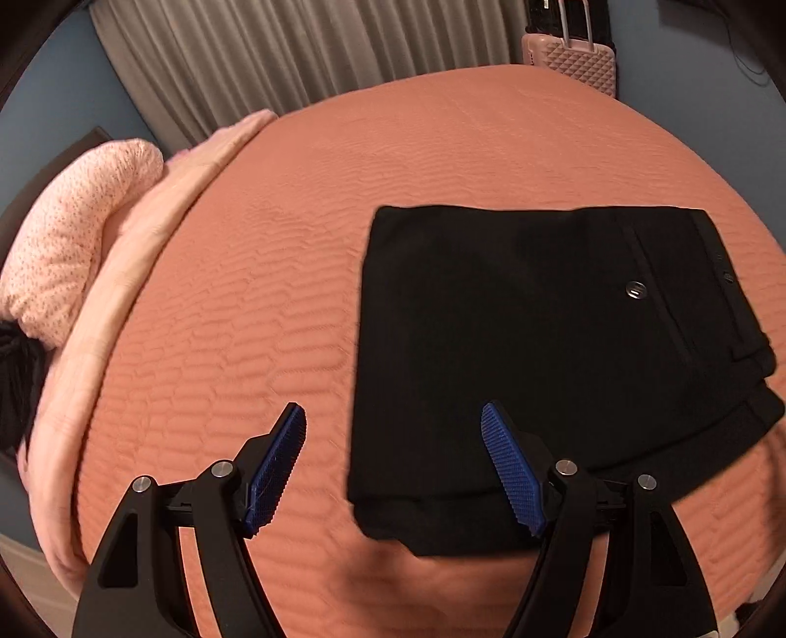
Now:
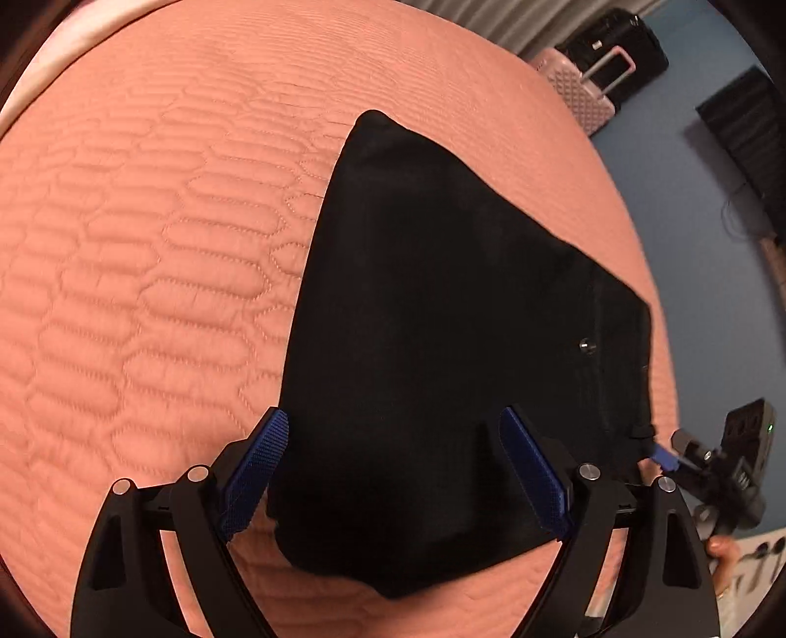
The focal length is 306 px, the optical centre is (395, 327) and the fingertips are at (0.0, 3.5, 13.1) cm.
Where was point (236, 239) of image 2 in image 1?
[320, 335]
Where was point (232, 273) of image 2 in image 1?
[322, 356]
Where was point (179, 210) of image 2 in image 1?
[281, 330]
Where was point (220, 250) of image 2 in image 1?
[312, 345]
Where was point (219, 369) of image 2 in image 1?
[324, 416]
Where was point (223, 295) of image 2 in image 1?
[320, 370]
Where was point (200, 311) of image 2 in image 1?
[307, 384]
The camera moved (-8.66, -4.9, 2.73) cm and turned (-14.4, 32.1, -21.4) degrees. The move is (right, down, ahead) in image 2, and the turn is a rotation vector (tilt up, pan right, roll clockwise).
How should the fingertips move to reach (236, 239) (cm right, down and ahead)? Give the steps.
Match in image 1: (320, 335)
Lens distortion: too large to triangulate
Depth by eye ≈ 15.4 cm
Right of the camera ≈ -9.2 cm
Down from the camera ≈ -5.1 cm
Offset = (right, down, depth) − fingertips = (-9.2, -5.1, 15.4) − (0.0, 3.5, 13.1) = (-9.2, -8.6, 2.3) cm
Would closing now pinch that exact spot? no
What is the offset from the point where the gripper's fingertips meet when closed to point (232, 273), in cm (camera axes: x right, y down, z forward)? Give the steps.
Match in image 1: (322, 356)
Lens distortion: too large to triangulate
Depth by eye ≈ 14.8 cm
Right of the camera ≈ -8.9 cm
Down from the camera ≈ -3.0 cm
Offset = (right, down, depth) − fingertips = (-8.9, -3.0, 14.8) − (0.0, 3.5, 13.1) = (-8.9, -6.5, 1.7) cm
Would closing now pinch that exact spot? no
